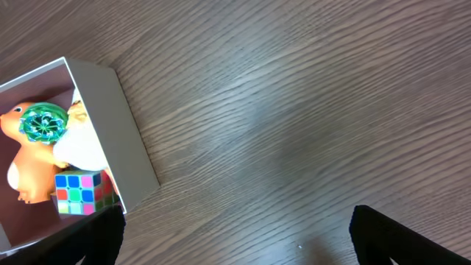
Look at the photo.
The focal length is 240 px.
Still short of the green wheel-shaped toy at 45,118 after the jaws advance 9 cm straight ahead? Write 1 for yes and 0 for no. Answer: 1
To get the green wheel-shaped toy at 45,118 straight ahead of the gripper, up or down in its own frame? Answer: Down
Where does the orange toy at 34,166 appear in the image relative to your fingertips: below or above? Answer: Above
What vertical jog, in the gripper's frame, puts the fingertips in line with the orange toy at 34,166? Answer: 10.4 cm down
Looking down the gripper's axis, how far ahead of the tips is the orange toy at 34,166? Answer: 19.5 cm
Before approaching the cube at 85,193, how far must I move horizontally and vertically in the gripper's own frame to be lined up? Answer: 19.9 cm to the left / 13.7 cm down
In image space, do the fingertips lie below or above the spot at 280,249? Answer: Above
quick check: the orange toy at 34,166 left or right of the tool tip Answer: Left
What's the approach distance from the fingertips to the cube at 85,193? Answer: 18.1 cm
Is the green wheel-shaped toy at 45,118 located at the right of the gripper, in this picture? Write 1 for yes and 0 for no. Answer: 0
